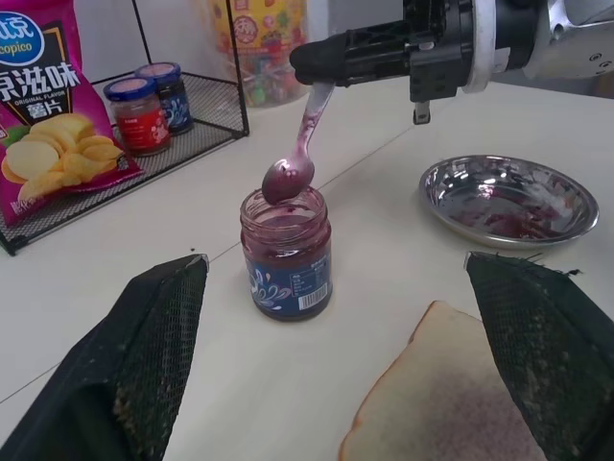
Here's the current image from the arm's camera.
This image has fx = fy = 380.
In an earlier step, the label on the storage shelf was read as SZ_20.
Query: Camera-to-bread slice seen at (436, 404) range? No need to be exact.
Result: approx. 195 mm
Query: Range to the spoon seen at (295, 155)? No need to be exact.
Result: approx. 230 mm
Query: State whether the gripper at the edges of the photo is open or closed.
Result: The gripper is open, with its two fingers spread apart.
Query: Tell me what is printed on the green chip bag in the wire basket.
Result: The chip bag is purple, not green.
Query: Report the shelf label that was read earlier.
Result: SZ_20
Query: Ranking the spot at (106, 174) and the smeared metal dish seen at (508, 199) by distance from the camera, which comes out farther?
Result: the spot at (106, 174)
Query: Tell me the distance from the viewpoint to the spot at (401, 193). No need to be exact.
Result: approx. 375 mm
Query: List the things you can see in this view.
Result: There is an open jar, a spoon held by another robot arm, a metal bowl, a slice of bread, and a black wire basket with a chip bag and two jars, plus a clear container behind.
